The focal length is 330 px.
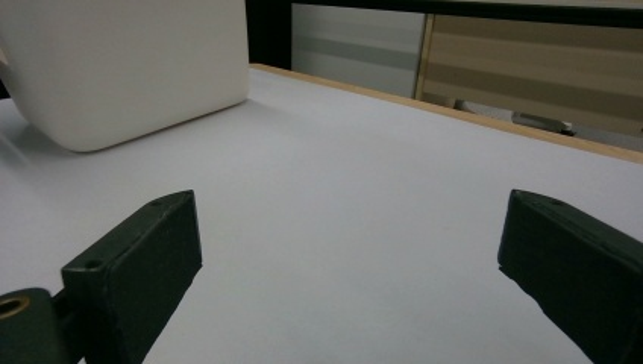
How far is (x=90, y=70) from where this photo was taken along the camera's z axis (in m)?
0.300

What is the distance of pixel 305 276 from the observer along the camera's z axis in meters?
0.203

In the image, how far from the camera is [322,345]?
0.539ft

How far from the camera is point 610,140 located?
53.24 inches

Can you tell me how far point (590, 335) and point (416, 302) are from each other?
0.404 feet

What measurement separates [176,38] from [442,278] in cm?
34.7

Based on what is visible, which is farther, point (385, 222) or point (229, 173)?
point (229, 173)

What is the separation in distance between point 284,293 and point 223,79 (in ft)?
1.045

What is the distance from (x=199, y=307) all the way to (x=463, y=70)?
1464 millimetres

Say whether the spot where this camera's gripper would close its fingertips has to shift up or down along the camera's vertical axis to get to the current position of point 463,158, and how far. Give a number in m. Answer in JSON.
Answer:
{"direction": "up", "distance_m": 0.030}

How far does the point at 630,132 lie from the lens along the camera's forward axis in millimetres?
1117

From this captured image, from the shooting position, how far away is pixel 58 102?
11.73 inches

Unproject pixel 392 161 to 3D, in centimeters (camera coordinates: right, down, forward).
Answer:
(7.1, -2.0, 32.9)

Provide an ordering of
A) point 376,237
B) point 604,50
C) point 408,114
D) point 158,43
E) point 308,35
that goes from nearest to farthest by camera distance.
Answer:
point 376,237 → point 158,43 → point 408,114 → point 604,50 → point 308,35

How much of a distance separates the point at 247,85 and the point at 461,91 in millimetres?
1215

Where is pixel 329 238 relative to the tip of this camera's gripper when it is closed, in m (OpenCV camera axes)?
(-0.003, 0.034, 0.120)

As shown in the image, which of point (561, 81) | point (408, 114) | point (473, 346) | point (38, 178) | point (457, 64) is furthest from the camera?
point (457, 64)

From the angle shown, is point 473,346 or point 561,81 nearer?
point 473,346

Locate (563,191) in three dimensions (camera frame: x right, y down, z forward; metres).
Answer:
(0.211, 0.009, 0.285)

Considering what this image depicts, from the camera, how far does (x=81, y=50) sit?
28.9 centimetres

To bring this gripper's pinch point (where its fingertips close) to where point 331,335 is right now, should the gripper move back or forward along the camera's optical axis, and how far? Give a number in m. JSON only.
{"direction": "forward", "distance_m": 0.056}

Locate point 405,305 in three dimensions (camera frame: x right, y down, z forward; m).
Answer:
(0.048, 0.070, 0.185)

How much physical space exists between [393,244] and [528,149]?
0.755 ft

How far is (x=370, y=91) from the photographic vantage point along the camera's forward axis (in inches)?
20.71

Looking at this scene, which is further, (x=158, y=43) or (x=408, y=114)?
(x=408, y=114)

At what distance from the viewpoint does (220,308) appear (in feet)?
0.598

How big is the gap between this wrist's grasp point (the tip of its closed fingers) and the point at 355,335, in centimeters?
9.3
